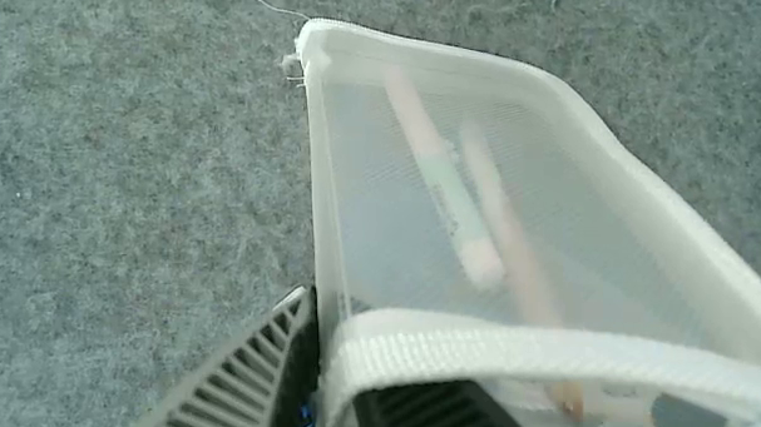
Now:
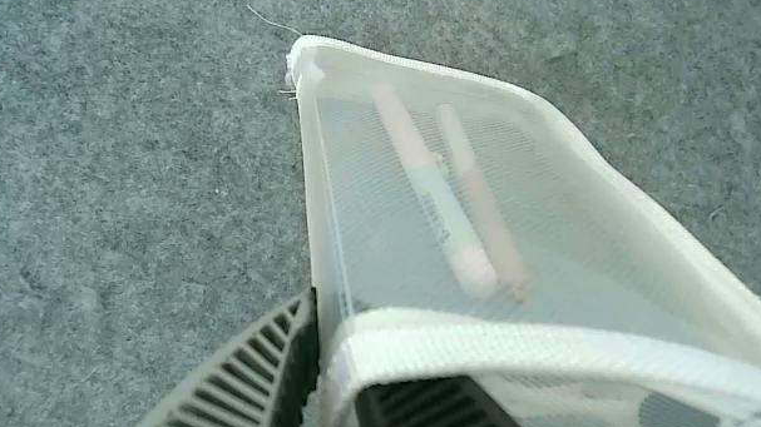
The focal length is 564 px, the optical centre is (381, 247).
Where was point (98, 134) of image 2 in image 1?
out of view
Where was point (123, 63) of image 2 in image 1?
out of view
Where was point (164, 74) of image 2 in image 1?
out of view
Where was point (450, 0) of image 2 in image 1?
out of view
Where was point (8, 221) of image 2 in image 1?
out of view
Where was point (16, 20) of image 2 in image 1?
out of view
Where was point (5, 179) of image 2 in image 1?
out of view
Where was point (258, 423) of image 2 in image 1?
on the gripper
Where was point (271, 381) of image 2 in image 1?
on the gripper
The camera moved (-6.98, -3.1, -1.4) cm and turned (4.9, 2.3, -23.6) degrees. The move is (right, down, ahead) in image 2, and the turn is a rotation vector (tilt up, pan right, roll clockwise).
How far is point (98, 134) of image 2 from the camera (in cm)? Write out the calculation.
Same point in image 1: out of view, so can't triangulate
Depth: about 24.5 cm
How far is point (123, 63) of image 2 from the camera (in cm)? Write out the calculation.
Same point in image 1: out of view, so can't triangulate
Depth: about 24.8 cm
